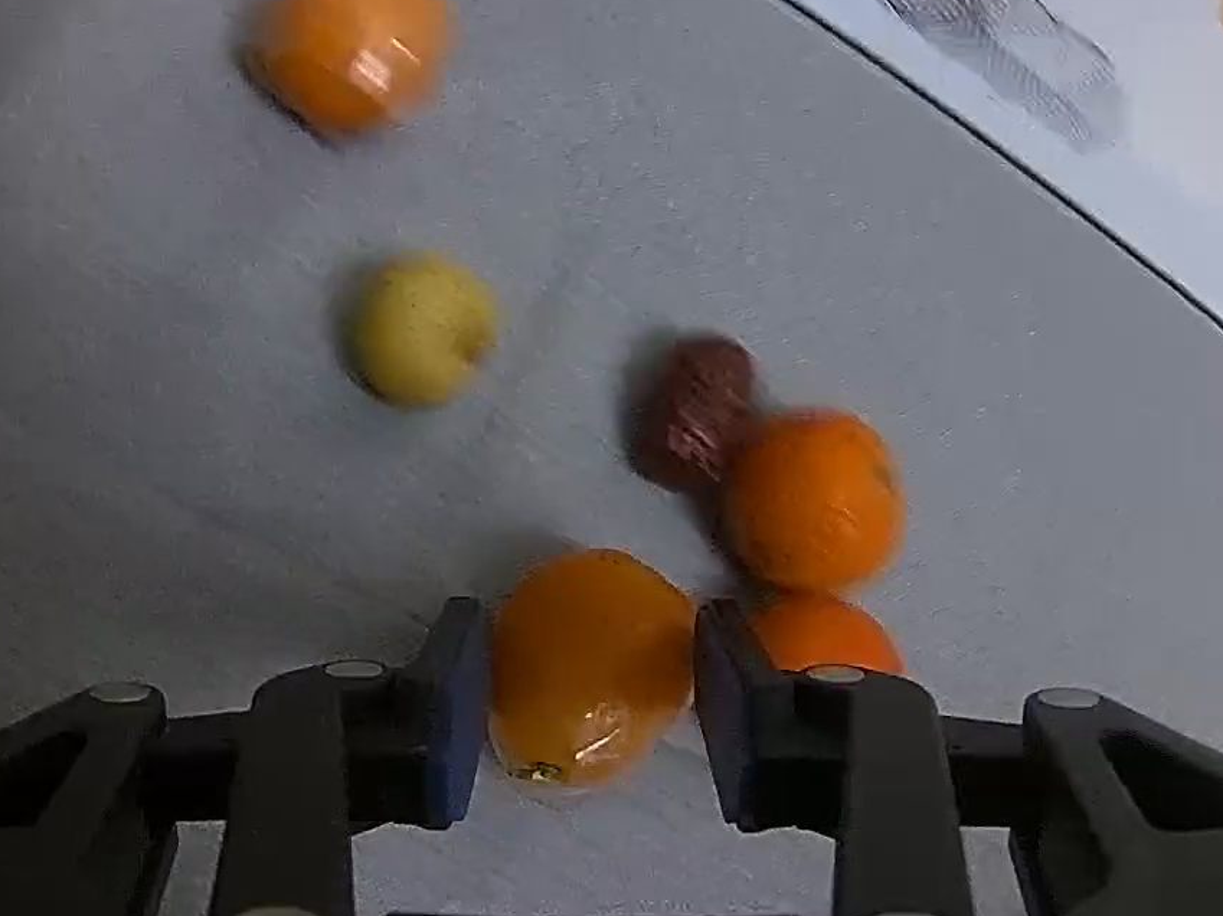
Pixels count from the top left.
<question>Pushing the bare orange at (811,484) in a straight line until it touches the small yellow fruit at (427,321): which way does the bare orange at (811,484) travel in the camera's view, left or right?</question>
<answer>Left</answer>
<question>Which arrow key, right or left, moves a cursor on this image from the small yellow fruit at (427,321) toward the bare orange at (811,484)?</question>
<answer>Right</answer>
